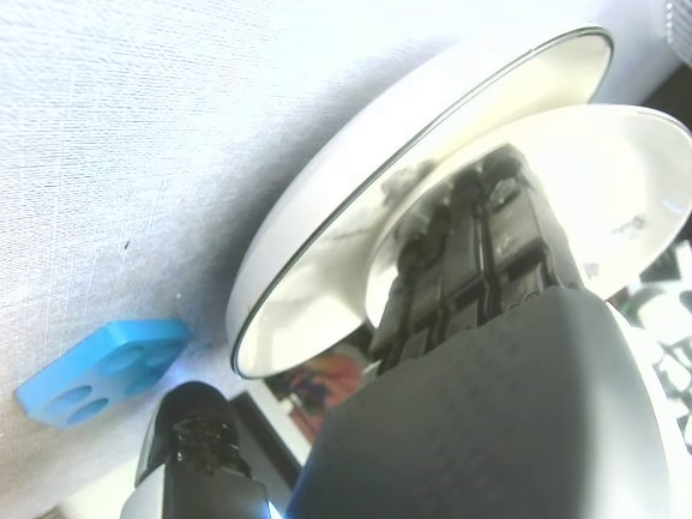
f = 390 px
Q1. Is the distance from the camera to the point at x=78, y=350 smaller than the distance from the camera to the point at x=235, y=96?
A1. nope

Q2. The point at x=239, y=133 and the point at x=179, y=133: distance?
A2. 1.5 cm

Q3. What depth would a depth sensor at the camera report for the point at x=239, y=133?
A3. 9.6 cm

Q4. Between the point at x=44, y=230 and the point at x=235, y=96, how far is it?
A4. 4.6 cm

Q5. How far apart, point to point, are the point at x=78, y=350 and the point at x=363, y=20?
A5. 11.4 cm

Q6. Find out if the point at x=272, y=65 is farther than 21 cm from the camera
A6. nope

